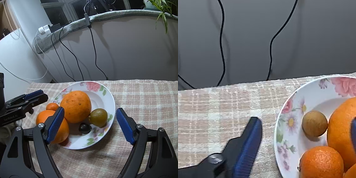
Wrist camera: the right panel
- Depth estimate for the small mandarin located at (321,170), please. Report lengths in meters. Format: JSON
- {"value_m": 0.124}
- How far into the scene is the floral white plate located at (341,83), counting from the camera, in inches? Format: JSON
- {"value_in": 8.7}
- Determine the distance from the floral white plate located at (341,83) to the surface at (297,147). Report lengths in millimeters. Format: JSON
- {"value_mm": 100}
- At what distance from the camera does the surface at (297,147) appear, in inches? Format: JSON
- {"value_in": 6.9}
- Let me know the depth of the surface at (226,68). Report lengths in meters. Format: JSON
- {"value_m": 0.458}
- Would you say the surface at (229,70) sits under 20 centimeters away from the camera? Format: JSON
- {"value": false}
